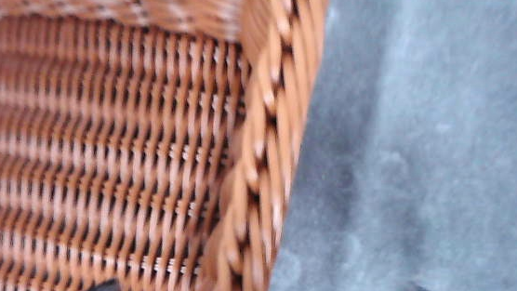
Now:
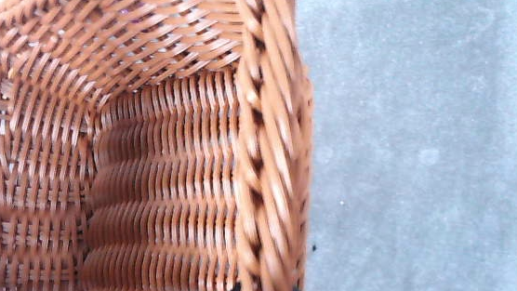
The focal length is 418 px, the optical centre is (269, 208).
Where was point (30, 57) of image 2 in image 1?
out of view
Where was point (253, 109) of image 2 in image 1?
moved
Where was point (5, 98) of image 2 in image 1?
out of view
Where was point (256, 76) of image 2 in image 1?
moved
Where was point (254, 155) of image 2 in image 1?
moved
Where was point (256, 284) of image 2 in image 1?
moved
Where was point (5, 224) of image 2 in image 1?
out of view
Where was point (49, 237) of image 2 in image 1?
out of view
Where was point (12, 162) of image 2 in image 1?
out of view
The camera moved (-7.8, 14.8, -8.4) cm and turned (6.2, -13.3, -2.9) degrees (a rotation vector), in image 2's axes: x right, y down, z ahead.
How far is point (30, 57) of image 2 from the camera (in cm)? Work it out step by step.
In image 1: out of view, so can't triangulate
Estimated depth: about 20.9 cm
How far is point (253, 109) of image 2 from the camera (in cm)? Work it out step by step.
In image 1: it moved, so can't triangulate
Estimated depth: about 10.4 cm
